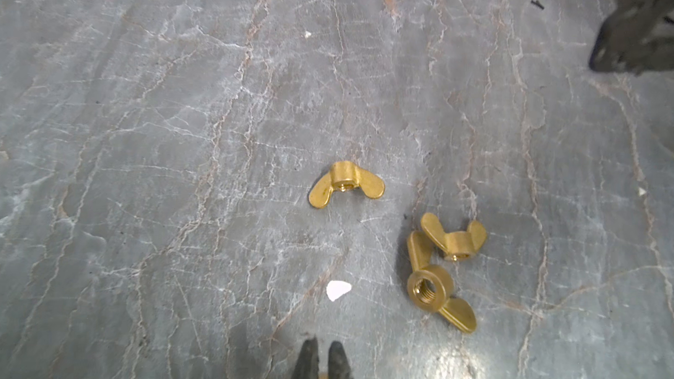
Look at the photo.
Report fingertip-to-brass wing nut seen at (344, 178) range. Give it in centimeters. Reply in plain English.
roughly 7.4 cm

